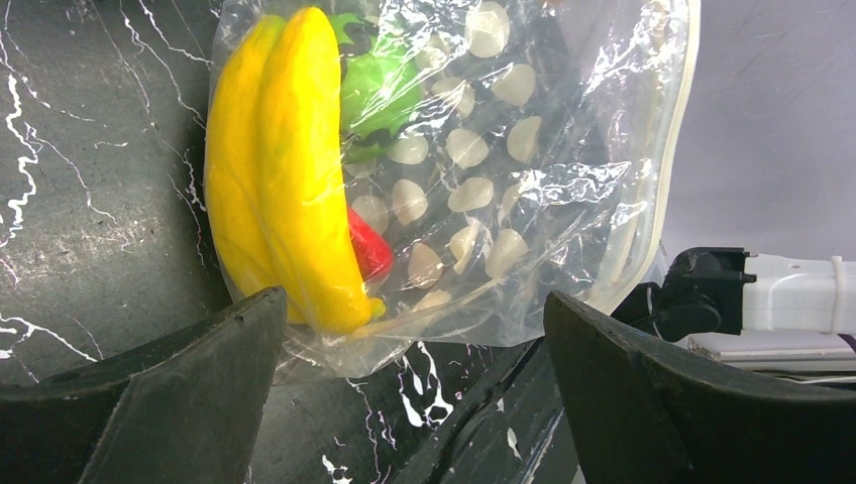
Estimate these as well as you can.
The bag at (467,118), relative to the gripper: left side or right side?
Right.

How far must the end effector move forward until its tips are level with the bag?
~0.096 meters.

